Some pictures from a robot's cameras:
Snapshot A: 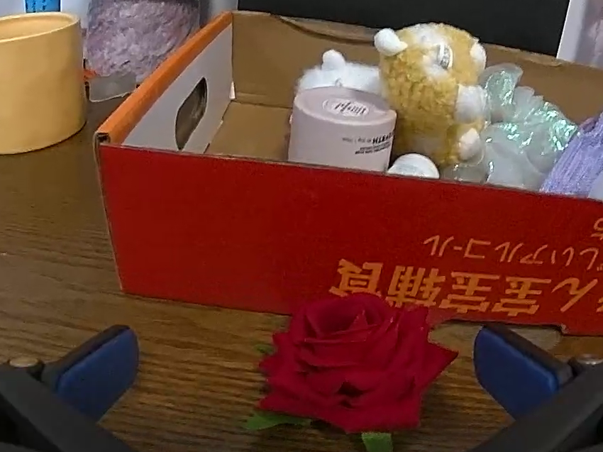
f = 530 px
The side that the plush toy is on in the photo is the right.
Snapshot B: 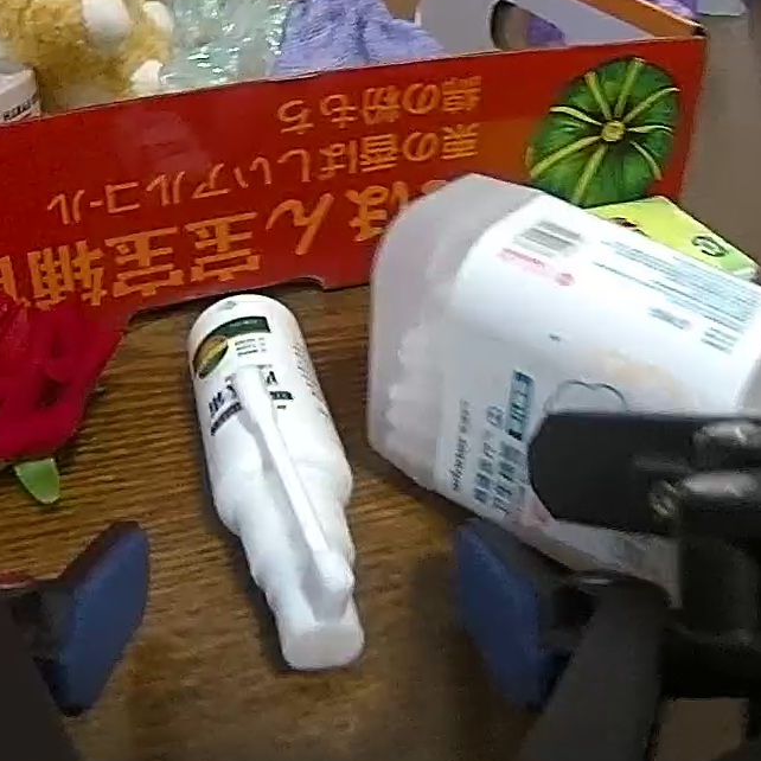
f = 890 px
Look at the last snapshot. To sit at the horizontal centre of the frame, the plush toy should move right.
